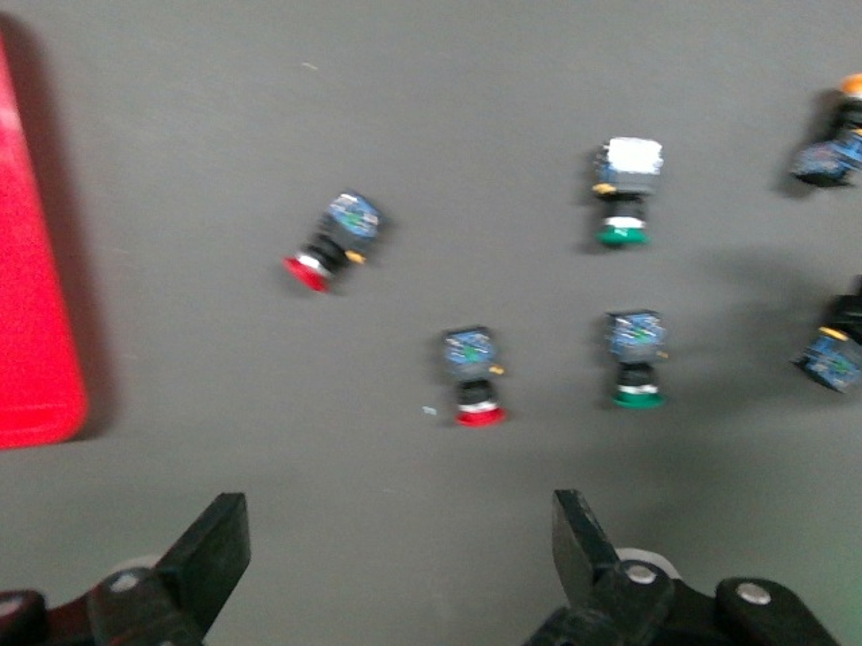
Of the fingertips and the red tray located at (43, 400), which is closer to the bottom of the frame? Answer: The fingertips are nearer the bottom of the frame than the red tray located at (43, 400).
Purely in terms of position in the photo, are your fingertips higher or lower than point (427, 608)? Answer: In the photo, the fingertips appear higher than point (427, 608).
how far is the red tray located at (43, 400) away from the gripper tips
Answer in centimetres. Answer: Something like 41.7 cm.
